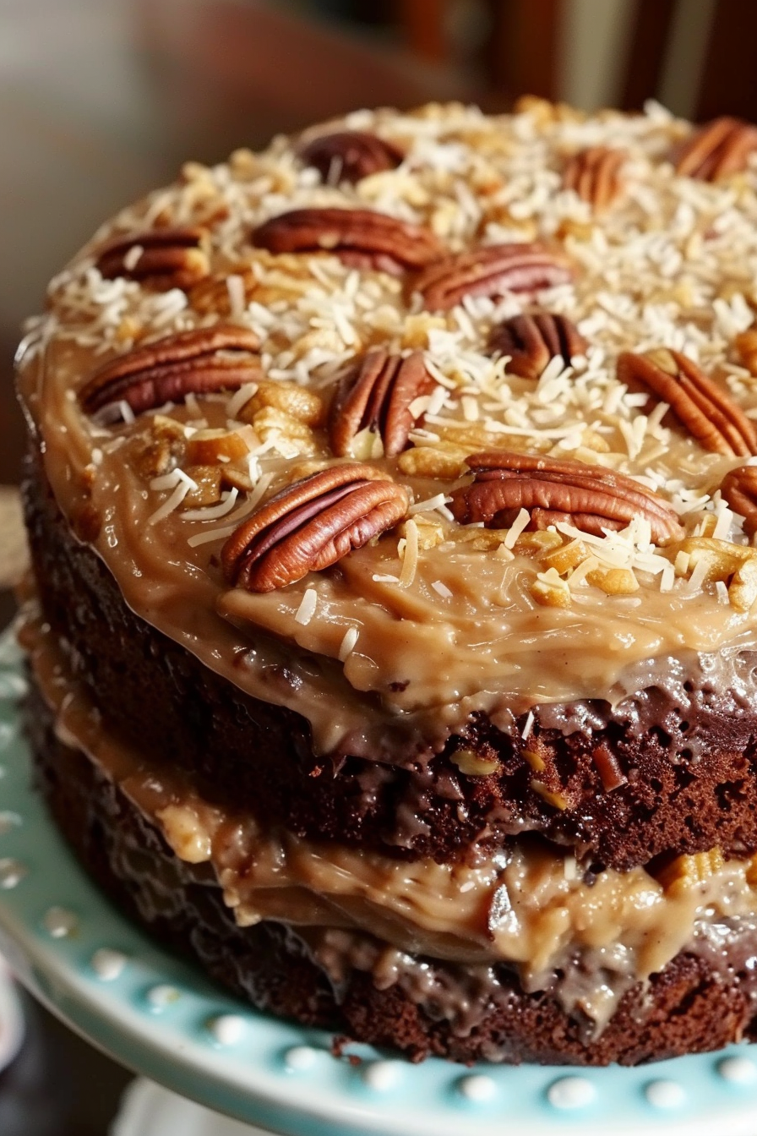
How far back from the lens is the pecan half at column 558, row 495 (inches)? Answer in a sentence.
Relative to the camera, the pecan half at column 558, row 495 sits at a depth of 13.1 in.

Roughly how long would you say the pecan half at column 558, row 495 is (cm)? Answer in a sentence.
The longest measurement of the pecan half at column 558, row 495 is around 3.6 cm.

